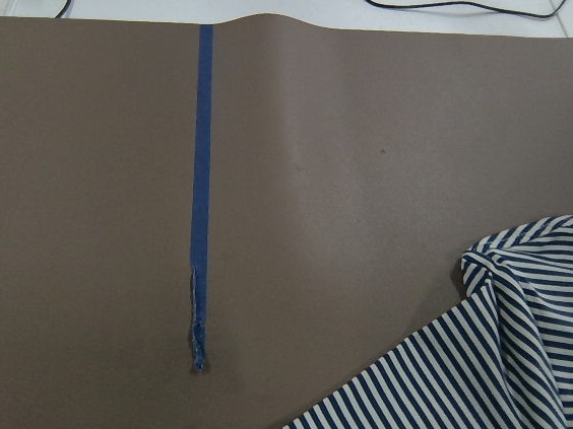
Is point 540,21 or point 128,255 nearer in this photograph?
point 128,255

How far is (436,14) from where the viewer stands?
0.557 metres

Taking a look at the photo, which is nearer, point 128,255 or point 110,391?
point 110,391

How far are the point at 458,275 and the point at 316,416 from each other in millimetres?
120

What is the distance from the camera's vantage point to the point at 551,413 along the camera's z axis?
0.784ft

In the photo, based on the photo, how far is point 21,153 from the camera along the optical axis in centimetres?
29.4

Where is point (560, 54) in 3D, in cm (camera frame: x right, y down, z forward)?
(22.0, -12.9, 38.5)

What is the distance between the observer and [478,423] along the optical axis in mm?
244

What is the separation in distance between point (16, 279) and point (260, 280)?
0.134 meters

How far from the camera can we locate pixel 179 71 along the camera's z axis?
338mm

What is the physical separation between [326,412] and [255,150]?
16.6 cm

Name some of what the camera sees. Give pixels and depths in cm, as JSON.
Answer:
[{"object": "tape strip", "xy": [200, 181], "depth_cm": 29.7}]

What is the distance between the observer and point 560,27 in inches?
22.26

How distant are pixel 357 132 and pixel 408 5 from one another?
1.028ft

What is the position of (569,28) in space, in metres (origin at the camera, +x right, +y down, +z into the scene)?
(0.335, -0.220, 0.565)

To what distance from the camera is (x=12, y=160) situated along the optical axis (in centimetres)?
29.1

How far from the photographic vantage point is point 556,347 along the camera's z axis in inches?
10.33

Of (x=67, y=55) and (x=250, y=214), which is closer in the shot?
(x=250, y=214)
